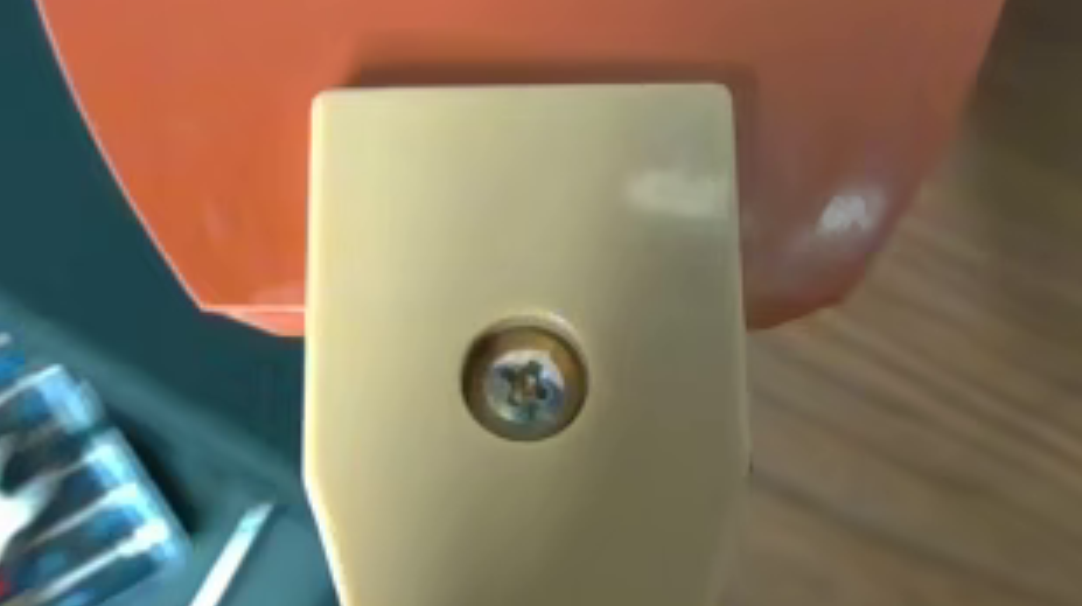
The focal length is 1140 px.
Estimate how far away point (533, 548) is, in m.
0.079
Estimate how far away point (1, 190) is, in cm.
18.1
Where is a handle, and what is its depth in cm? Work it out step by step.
Pixel: (523, 208)
Edges: (337, 574), (716, 574)
Size in the image = 716 - 337 = 379 px
Physical size: about 2.6 cm
Distance from the camera = focal length * physical size / size in the image = 1140 * 2.6 / 379 = 7.8 cm
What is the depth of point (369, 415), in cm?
7.9
